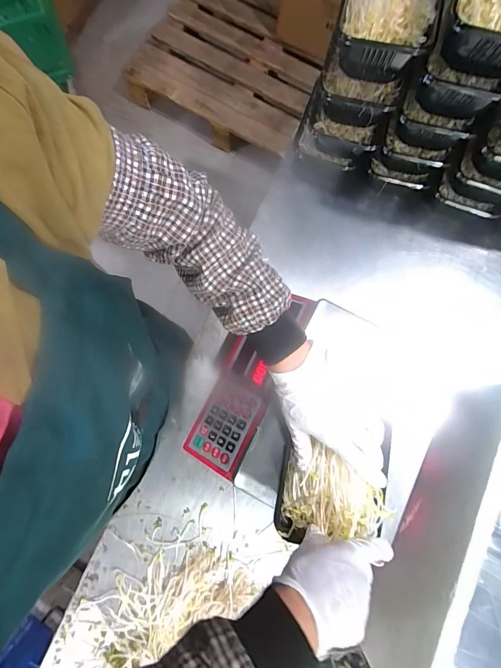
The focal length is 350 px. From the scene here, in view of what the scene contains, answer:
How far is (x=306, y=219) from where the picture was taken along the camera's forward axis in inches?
26.61

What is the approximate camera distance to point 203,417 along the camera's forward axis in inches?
21.84

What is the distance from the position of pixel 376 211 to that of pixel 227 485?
22.18 inches

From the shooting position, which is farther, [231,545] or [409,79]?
[231,545]

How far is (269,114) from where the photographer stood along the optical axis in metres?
1.418

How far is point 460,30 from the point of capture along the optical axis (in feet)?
1.265

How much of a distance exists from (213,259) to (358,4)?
1.331ft

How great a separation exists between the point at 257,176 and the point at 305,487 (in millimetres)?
1486

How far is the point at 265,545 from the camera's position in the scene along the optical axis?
0.577 m

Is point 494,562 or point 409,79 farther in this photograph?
point 494,562

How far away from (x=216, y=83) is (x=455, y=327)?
1453 mm

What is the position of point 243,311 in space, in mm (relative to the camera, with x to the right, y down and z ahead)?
(-11, -25, 357)

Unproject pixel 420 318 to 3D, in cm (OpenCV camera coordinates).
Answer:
(29.6, -3.3, 65.6)

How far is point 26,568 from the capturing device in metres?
0.201

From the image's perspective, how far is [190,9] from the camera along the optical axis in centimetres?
150.0

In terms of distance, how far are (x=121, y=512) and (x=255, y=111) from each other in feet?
4.826

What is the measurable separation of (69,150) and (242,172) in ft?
5.013

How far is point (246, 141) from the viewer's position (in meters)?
1.433

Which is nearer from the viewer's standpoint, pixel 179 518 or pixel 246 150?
pixel 179 518

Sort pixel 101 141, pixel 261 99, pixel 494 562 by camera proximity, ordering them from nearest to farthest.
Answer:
pixel 101 141
pixel 494 562
pixel 261 99

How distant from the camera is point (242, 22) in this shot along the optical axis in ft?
4.787

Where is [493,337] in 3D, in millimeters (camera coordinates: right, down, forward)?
(427, 0, 673)

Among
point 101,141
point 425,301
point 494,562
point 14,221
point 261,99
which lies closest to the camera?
point 14,221
